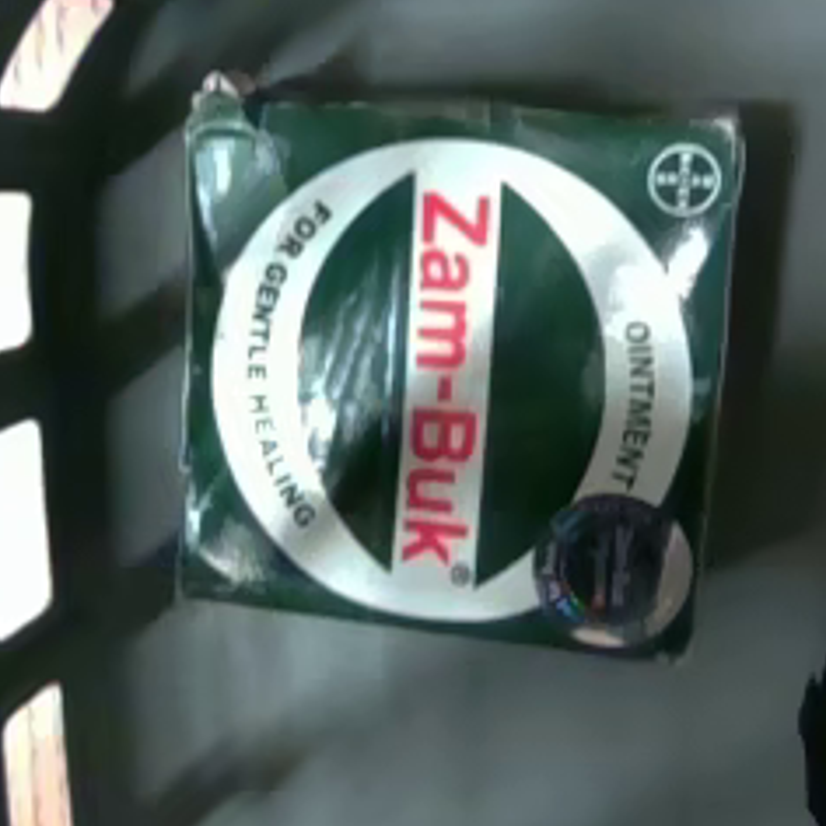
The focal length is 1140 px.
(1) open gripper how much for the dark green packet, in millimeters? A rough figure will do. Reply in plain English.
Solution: It measures about 60 mm.
